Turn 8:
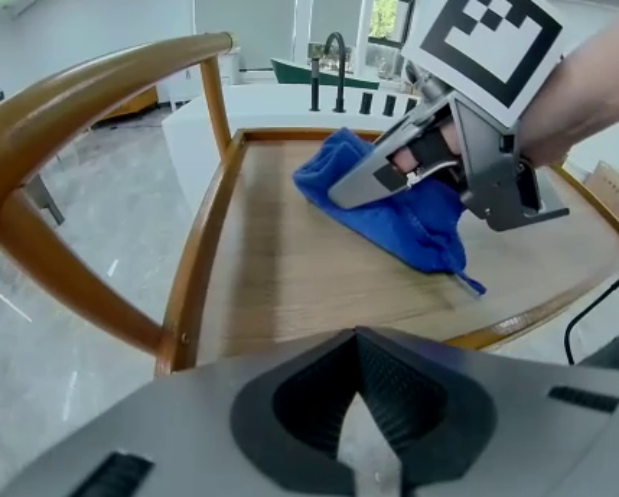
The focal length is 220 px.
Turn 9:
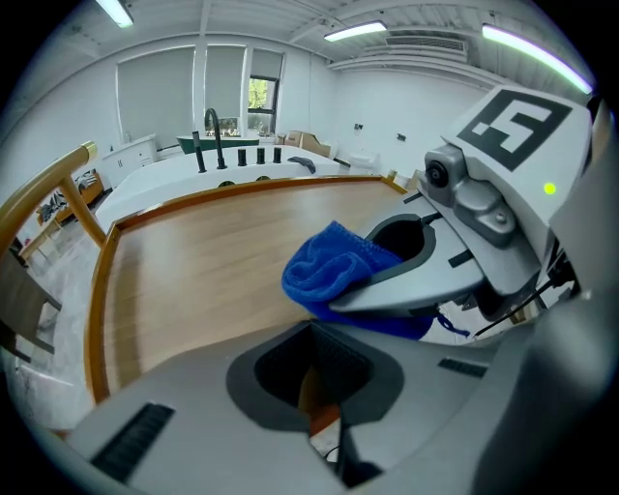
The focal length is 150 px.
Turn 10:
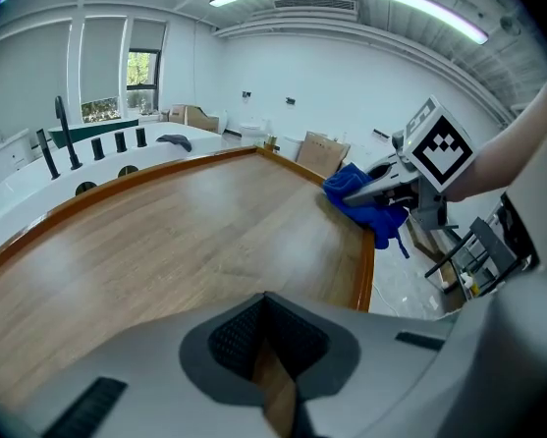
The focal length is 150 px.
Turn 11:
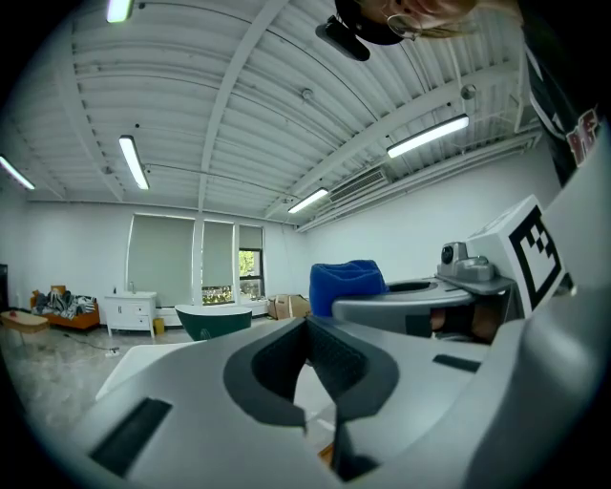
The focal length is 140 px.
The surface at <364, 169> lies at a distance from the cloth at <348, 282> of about 2856 mm.
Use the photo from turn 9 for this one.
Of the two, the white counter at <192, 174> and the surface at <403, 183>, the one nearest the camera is the white counter at <192, 174>.
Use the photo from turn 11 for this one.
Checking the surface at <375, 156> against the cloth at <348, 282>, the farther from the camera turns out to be the surface at <375, 156>.
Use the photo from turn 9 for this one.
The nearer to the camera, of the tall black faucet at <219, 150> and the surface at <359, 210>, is the surface at <359, 210>.
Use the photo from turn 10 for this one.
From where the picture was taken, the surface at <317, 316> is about 67 mm away.
